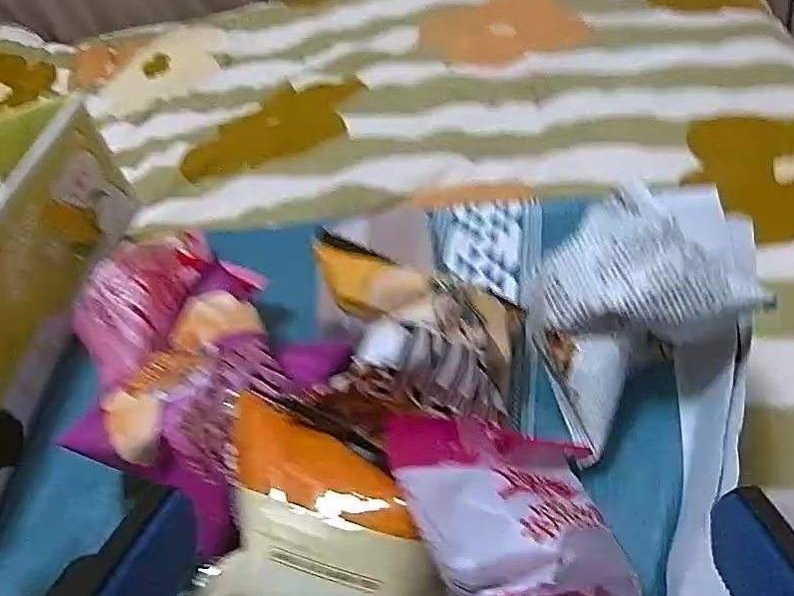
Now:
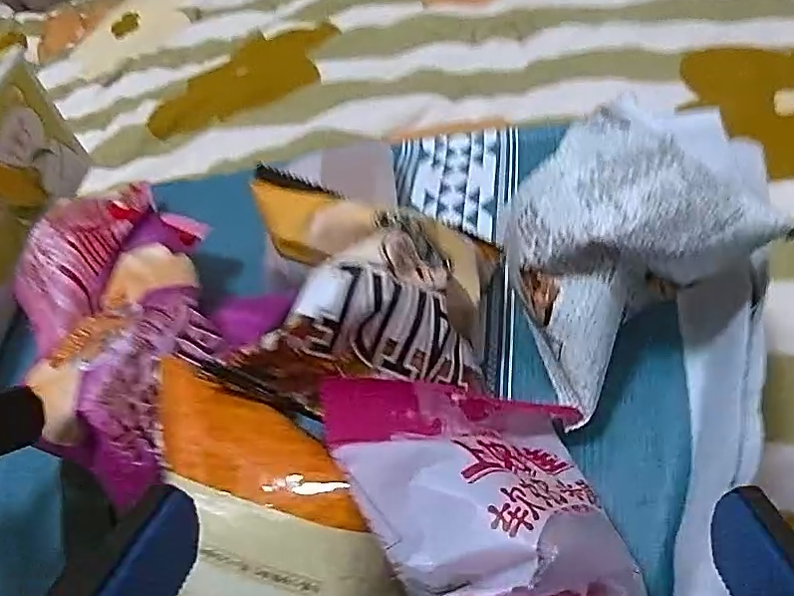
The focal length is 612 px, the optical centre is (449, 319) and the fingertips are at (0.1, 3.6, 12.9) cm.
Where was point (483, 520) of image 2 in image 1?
[514, 530]
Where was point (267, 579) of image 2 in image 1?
[333, 578]
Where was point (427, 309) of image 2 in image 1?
[469, 362]
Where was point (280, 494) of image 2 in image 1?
[347, 508]
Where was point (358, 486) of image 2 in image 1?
[414, 502]
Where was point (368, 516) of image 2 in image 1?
[420, 526]
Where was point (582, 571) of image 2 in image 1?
[591, 576]
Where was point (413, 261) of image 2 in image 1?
[457, 321]
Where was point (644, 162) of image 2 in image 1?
[649, 244]
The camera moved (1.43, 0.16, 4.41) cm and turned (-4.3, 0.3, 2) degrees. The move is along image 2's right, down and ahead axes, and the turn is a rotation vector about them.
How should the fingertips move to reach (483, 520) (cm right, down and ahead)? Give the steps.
Same point in image 1: (514, 530)
Lens distortion: too large to triangulate
Estimated depth ≈ 15.7 cm
Right of the camera ≈ 0.9 cm
Down from the camera ≈ 5.4 cm
From the fingertips = (right, down, depth) - fingertips = (0.9, 5.4, 15.7) - (0.1, 3.6, 12.9) = (0.8, 1.8, 2.8) cm
Is that point where the fingertips would close? no
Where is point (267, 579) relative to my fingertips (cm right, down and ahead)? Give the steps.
Same point in image 1: (333, 578)
Lens distortion: too large to triangulate
Estimated depth ≈ 16.4 cm
Right of the camera ≈ -5.4 cm
Down from the camera ≈ 7.7 cm
From the fingertips = (right, down, depth) - fingertips = (-5.4, 7.7, 16.4) - (0.1, 3.6, 12.9) = (-5.5, 4.1, 3.5) cm
Is that point where the fingertips would close? no
